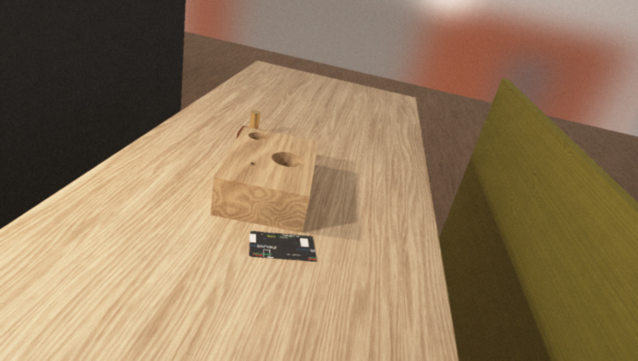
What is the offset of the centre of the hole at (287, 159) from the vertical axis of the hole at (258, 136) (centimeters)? 8.7 cm
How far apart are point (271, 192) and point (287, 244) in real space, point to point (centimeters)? 7.2 cm
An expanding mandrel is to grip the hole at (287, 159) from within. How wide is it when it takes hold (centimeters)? 5.0 cm
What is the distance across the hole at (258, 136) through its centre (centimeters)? 3.2 cm
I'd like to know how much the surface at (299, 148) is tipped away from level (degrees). 0 degrees
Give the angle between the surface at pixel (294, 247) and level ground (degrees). 0 degrees
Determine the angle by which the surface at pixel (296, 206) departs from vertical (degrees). 0 degrees
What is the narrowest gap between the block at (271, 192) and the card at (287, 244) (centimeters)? 0.7 cm
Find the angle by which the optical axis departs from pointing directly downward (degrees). 63 degrees
